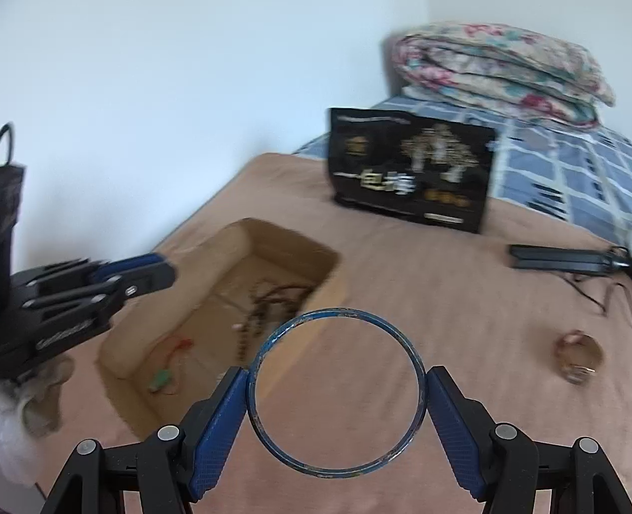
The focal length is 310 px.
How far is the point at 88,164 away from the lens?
357 millimetres

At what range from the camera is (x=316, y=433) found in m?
0.237

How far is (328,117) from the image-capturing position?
407 mm

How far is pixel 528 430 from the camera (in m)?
0.193

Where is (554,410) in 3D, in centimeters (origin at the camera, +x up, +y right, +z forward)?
(-13.9, 22.5, 19.7)

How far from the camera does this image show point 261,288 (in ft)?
1.210

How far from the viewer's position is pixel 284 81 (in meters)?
0.621

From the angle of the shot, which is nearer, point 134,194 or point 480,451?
point 480,451

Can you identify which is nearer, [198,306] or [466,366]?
[466,366]

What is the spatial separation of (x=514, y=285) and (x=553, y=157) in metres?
0.529

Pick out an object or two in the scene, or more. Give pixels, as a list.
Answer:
- bangle (336,393)

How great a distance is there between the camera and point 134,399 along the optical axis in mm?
267

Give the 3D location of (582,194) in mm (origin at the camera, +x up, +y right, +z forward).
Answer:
(151, 547, 451)

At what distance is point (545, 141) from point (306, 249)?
0.781 m

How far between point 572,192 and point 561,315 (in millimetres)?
370

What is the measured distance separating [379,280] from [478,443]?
297 mm

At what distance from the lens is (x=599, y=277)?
0.290 m

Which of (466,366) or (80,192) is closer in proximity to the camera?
(466,366)
